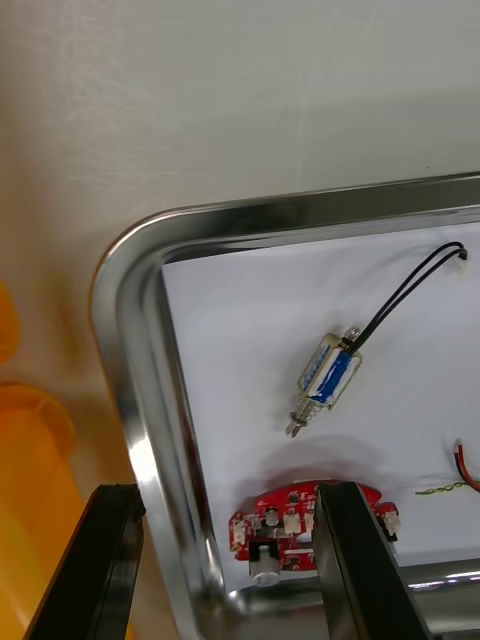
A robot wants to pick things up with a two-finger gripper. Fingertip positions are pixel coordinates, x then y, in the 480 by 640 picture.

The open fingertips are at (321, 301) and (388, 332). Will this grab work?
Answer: No

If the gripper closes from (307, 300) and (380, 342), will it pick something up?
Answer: No

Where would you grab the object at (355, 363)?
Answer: [[286, 354], [357, 390]]

